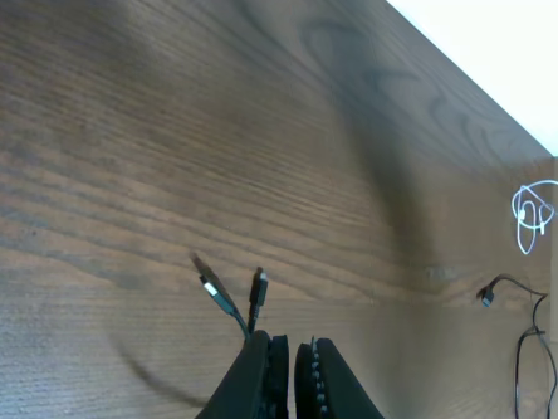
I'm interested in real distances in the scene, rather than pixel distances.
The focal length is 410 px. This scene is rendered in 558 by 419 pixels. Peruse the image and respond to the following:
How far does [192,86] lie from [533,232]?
0.777 metres

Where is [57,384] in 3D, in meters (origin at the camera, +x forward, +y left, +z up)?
(0.238, 0.128, -0.101)

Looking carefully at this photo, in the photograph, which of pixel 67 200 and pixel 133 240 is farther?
pixel 133 240

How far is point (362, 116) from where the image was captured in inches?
17.31

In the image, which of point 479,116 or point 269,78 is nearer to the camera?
point 269,78

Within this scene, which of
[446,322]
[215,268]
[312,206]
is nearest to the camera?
[215,268]

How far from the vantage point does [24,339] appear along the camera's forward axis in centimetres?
22.8

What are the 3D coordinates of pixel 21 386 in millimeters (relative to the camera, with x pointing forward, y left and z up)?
(226, 141, -97)

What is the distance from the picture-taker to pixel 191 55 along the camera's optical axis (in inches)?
11.94

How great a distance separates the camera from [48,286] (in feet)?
0.777

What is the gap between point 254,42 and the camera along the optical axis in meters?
0.344

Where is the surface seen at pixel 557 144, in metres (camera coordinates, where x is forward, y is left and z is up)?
(0.849, -0.597, 0.140)

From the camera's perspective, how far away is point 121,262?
0.265m

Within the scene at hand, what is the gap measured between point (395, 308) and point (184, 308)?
0.271 meters

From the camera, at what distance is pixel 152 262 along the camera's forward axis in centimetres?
27.9

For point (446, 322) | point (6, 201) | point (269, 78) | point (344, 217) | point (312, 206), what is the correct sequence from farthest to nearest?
point (446, 322), point (344, 217), point (312, 206), point (269, 78), point (6, 201)

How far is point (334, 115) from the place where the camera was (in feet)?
1.342

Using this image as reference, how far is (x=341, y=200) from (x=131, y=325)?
0.753 ft

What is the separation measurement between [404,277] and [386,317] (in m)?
0.056

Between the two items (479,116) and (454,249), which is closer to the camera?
(454,249)

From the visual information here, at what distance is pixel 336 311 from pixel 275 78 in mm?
226

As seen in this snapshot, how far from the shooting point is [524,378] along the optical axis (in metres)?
0.740

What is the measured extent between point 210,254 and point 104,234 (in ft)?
0.257
